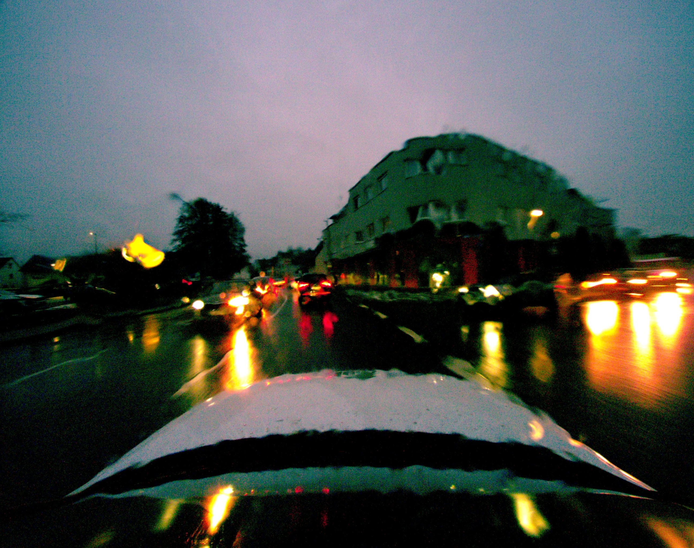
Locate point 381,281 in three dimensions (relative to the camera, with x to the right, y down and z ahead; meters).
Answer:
(2.67, 0.78, 23.17)

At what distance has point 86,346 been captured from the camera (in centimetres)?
1263

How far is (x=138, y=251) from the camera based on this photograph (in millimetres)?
32483

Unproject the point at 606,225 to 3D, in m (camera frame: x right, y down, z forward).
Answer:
(33.53, -6.03, 34.15)

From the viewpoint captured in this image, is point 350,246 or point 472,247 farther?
point 350,246

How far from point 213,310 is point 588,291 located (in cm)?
2061

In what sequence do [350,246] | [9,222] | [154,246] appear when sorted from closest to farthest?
[9,222]
[350,246]
[154,246]

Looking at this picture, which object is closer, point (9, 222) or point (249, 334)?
point (249, 334)

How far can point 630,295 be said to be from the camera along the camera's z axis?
582 inches

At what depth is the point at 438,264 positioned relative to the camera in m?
18.0

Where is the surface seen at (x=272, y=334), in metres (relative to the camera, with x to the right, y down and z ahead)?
(-2.09, 1.60, 6.83)

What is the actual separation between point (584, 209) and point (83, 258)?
5387cm

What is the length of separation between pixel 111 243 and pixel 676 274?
50.3 meters

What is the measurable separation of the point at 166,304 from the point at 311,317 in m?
10.5

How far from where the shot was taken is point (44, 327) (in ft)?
31.0

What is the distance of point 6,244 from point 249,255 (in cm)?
4081

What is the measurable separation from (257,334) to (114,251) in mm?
30705

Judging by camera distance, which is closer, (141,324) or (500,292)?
(500,292)

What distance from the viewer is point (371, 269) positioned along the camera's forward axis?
24.4 m

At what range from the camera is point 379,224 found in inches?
876

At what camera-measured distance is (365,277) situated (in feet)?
86.7

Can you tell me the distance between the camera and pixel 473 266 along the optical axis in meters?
17.7

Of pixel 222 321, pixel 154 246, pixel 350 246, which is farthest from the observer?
pixel 154 246
